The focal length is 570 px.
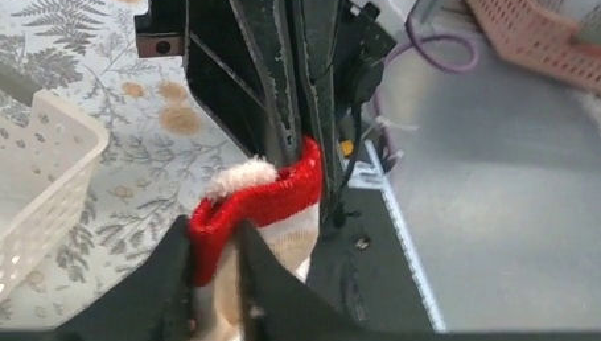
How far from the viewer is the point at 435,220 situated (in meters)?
0.547

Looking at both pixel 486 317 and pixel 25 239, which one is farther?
pixel 486 317

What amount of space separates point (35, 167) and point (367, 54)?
264 mm

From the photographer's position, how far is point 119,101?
1.652 feet

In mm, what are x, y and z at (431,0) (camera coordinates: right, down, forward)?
(180, -238, 817)

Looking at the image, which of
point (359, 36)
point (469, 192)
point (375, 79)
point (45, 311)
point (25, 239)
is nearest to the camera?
point (25, 239)

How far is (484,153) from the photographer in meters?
0.656

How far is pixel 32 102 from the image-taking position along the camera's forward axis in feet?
1.170

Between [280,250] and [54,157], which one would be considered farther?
[54,157]

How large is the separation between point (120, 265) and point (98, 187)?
0.073 m

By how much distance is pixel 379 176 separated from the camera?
0.559m

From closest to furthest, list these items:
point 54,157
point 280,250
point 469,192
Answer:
1. point 280,250
2. point 54,157
3. point 469,192

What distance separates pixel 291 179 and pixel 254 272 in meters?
0.052

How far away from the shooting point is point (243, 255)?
11.6cm

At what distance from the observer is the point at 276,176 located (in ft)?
0.505

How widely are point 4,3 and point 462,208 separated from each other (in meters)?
0.502

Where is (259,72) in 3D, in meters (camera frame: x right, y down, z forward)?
(-0.013, -0.030, 0.171)

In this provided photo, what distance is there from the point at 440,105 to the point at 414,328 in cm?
32.9

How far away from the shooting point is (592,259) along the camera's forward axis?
1.949 ft

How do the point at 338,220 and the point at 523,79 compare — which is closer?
the point at 338,220

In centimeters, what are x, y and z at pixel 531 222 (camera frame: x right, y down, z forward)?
(22.6, 5.1, 59.9)

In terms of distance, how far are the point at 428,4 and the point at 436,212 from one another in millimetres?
384

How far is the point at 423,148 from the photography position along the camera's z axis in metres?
0.621
